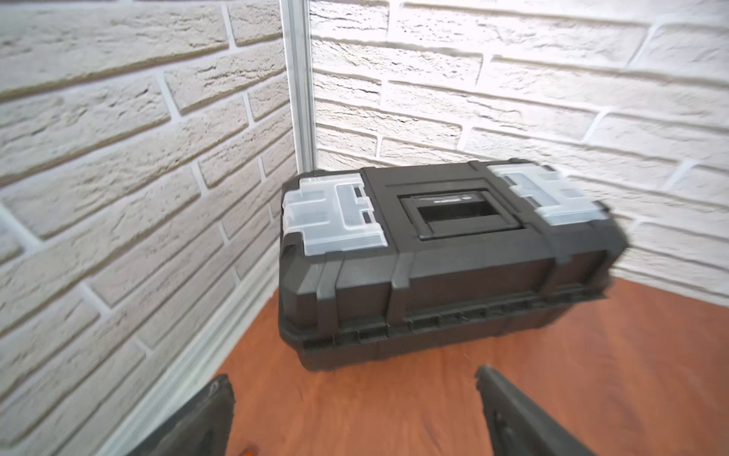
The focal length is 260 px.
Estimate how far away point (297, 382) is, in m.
0.33
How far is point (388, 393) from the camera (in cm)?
32.6
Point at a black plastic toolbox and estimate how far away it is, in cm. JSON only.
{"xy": [433, 276], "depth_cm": 25.0}
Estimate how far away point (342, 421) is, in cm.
30.2
